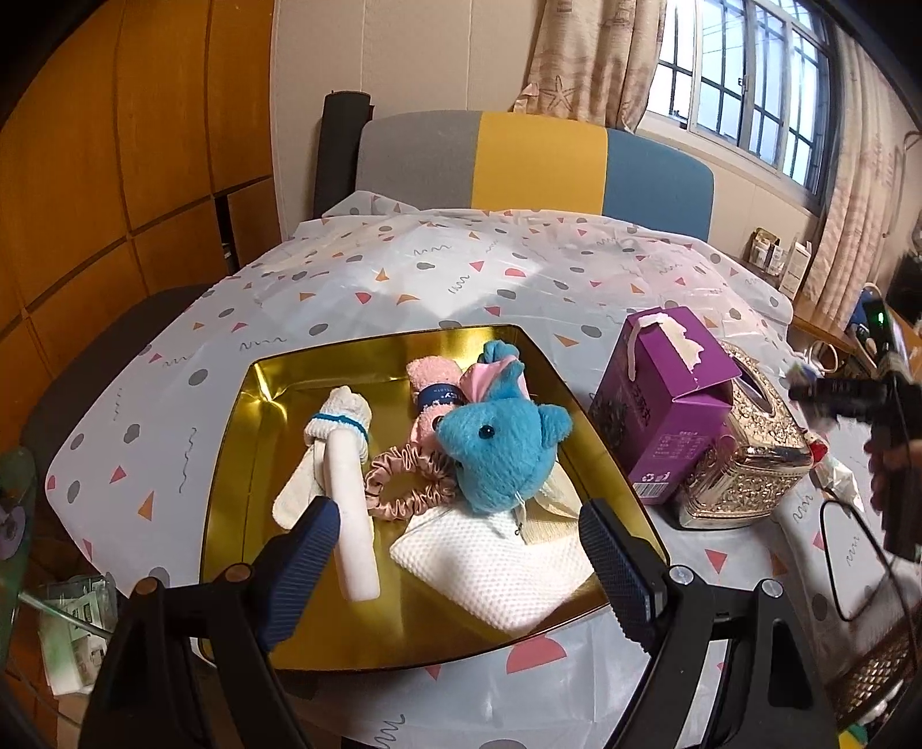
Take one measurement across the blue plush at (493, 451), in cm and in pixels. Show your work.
True size ≈ 7.7 cm
Edges: (457, 480), (552, 405)
Size in the image = sqrt((552 - 457)^2 + (480 - 405)^2) = 121 px
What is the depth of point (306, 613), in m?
0.191
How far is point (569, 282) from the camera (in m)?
0.626
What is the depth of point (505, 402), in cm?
21.9
